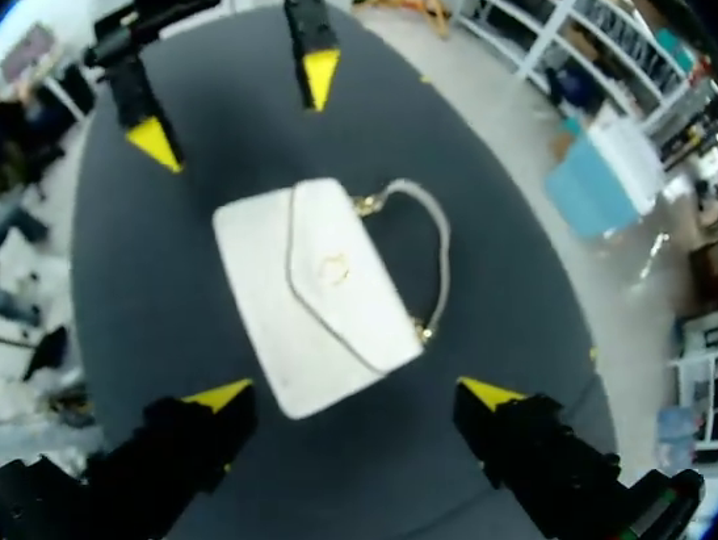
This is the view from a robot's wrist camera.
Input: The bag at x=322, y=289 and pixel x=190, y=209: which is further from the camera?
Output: pixel x=190, y=209
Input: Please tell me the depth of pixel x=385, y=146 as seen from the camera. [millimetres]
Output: 365
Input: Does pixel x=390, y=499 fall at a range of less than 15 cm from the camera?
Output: No
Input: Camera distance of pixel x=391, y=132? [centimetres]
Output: 37.7
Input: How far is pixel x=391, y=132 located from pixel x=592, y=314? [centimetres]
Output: 171.4
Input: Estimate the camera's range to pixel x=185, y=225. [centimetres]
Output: 29.0
